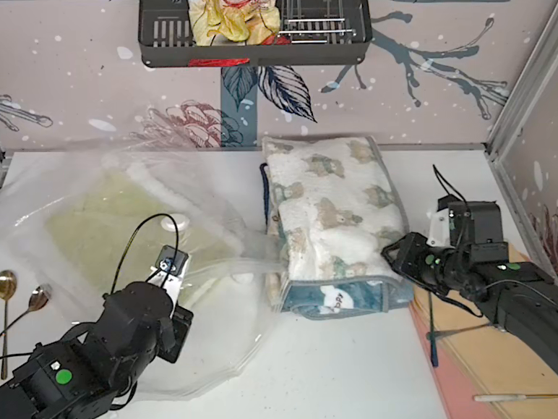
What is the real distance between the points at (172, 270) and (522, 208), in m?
0.922
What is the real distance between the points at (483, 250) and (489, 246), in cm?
1.0
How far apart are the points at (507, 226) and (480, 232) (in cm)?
49.7
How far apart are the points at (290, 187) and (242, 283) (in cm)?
20.3
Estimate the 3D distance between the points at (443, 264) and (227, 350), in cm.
38.9
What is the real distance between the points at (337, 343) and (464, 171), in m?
0.537
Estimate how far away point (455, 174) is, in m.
1.186
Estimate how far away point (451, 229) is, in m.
0.720
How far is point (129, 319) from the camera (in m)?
0.529
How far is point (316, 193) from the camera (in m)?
0.942
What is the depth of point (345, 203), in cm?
94.8
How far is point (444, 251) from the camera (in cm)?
76.2
